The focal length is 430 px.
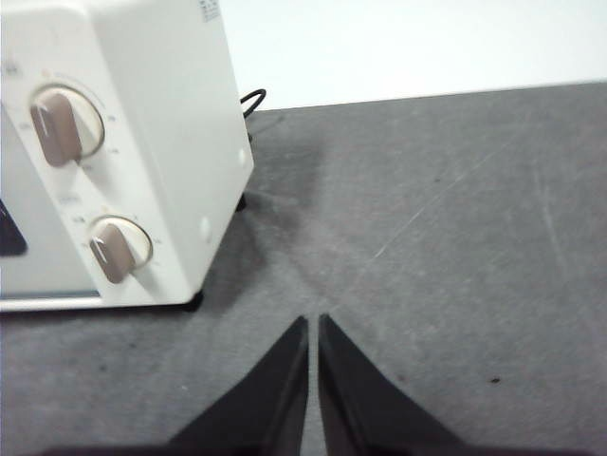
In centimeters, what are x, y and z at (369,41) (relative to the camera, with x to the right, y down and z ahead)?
(8.5, -27.2, 63.0)

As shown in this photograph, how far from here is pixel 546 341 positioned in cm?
25.5

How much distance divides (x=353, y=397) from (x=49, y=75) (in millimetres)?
212

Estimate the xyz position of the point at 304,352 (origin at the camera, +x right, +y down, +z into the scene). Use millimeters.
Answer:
(-1, 30, 101)

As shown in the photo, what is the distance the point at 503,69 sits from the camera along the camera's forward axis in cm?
63.4

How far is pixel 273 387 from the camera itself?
8.2 cm

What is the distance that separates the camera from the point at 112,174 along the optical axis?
0.233 meters

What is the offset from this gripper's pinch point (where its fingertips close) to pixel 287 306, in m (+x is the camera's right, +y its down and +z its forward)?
(-0.018, 0.028, 0.184)

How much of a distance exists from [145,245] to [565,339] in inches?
10.07

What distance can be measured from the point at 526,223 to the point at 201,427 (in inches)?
13.66

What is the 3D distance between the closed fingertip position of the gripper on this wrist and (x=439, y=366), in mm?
155

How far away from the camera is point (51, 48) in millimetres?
199

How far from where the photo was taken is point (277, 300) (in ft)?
1.031

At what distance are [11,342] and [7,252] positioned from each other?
0.249 feet

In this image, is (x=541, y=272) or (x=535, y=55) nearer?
(x=541, y=272)

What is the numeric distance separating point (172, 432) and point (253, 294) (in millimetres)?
113

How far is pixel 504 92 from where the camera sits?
63.7 centimetres

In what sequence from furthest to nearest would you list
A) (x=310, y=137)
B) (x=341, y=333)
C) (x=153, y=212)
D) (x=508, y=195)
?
(x=310, y=137) > (x=508, y=195) > (x=153, y=212) > (x=341, y=333)

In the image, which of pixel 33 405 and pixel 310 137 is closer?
pixel 33 405

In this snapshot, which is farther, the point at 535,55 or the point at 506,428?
the point at 535,55

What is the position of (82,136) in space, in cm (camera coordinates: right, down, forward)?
(-11.7, -4.6, 22.0)

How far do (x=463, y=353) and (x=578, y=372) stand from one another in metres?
0.059

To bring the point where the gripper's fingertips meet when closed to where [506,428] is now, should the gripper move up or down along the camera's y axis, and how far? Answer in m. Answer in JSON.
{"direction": "down", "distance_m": 0.071}

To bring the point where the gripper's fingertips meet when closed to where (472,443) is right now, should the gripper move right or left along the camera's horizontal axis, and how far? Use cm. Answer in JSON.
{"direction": "right", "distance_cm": 7.8}

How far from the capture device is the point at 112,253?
0.244 metres

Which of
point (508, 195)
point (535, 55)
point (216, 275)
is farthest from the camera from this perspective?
point (535, 55)

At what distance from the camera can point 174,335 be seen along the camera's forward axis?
296mm
